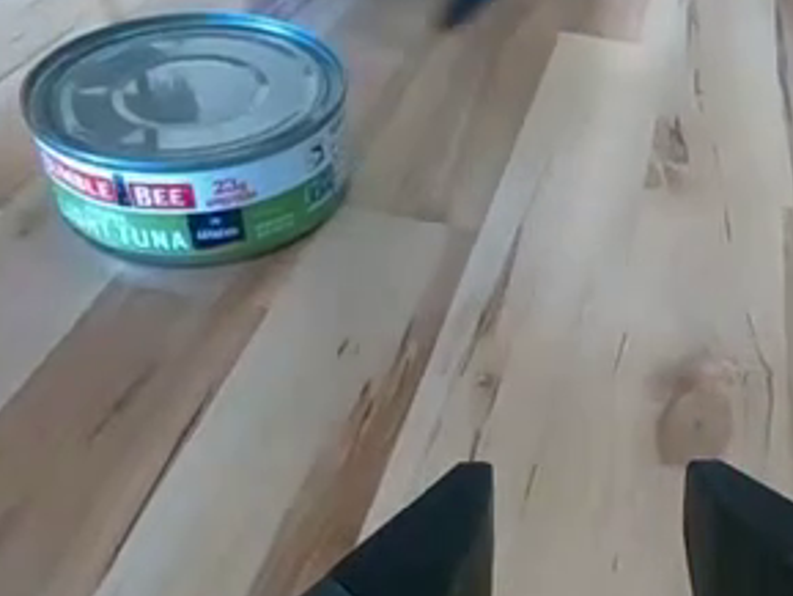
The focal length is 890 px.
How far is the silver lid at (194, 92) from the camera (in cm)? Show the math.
True span ≈ 8.2 cm
Endpoints: (23, 92), (344, 92)
Apparent span = 344 - 23 = 321 px
Distance = focal length × true span / apparent span = 890 × 8.2 / 321 = 22.7 cm
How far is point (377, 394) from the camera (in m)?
0.21
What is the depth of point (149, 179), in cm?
21.7
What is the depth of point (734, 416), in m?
0.21
